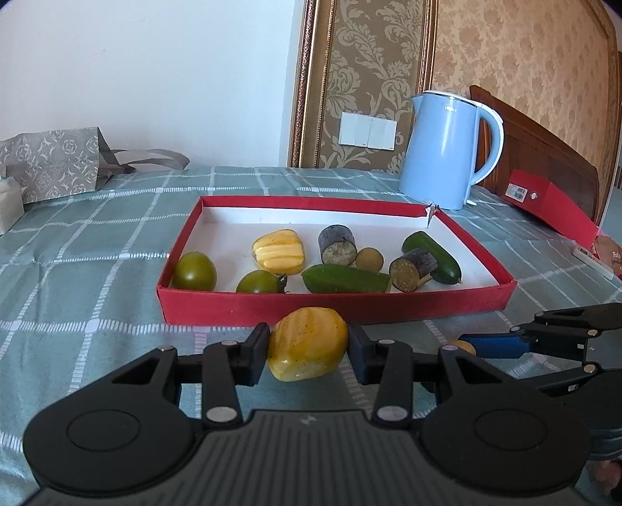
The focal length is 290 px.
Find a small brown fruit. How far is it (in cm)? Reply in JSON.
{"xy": [369, 259], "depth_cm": 26.8}
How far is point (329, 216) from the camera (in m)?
0.364
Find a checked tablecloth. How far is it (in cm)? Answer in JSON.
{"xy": [78, 272], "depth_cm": 22.1}
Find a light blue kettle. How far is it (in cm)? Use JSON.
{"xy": [446, 149], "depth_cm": 48.8}
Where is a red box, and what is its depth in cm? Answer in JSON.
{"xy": [551, 206], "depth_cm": 51.6}
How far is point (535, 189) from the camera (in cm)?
55.0
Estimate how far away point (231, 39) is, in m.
0.580
